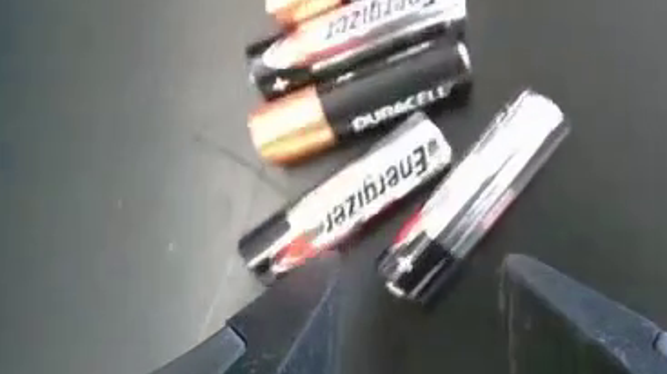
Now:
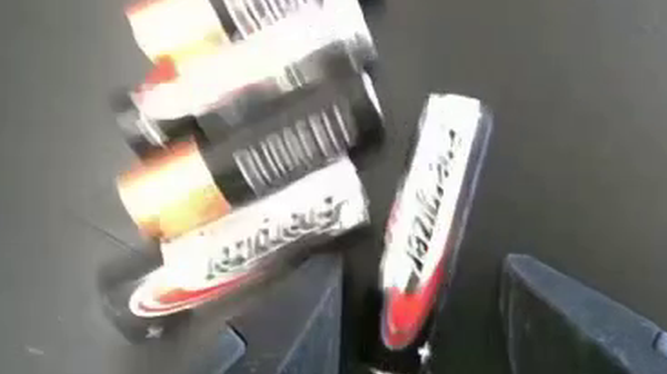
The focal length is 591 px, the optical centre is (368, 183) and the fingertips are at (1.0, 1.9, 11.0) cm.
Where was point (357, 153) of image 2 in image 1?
[447, 103]
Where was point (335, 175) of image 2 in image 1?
[424, 132]
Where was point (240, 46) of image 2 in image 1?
[353, 12]
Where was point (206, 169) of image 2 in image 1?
[320, 110]
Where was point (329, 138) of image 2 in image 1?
[425, 91]
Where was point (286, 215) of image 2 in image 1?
[386, 168]
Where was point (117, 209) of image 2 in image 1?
[244, 138]
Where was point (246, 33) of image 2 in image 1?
[358, 2]
